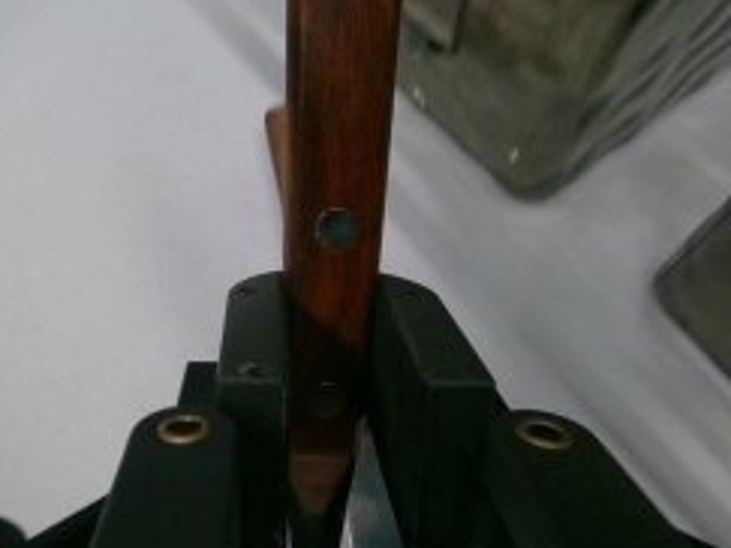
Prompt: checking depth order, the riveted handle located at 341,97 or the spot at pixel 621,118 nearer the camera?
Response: The riveted handle located at 341,97

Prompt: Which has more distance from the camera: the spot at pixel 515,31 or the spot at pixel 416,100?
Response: The spot at pixel 416,100

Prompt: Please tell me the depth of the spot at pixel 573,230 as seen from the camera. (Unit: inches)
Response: Around 7.2 inches

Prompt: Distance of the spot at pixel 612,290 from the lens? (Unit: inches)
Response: Around 7.0 inches

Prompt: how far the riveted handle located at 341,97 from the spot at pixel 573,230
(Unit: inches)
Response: Around 4.7 inches

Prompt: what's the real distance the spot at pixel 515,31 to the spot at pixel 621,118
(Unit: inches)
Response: Around 1.7 inches

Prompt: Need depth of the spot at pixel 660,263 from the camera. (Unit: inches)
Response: Around 7.1 inches

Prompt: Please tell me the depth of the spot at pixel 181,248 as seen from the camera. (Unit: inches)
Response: Around 7.3 inches

